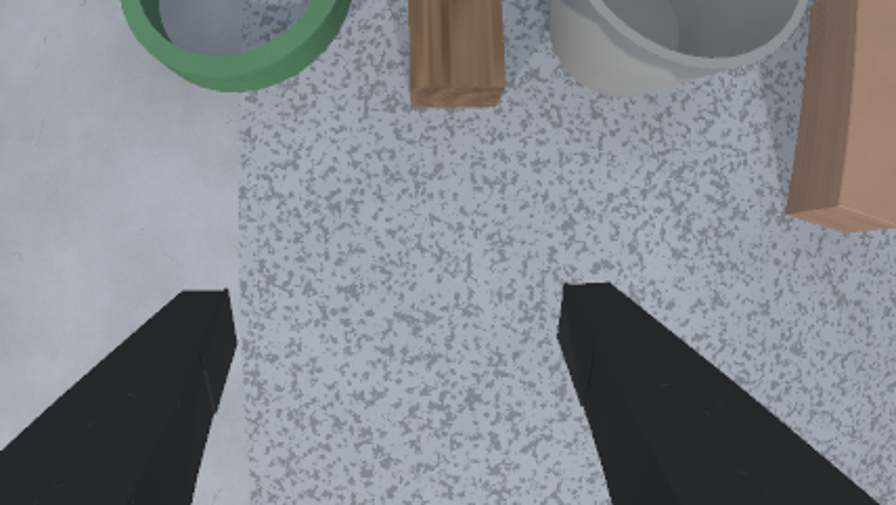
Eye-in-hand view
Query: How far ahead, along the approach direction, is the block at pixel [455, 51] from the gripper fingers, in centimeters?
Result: I'd say 11.6 cm.
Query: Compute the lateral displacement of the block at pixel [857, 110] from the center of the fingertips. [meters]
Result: 0.171 m to the right, roughly.
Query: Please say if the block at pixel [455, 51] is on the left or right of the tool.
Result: From what I can see, right.
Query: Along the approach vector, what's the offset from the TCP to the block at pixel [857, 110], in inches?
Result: About 3.6 in, forward only.
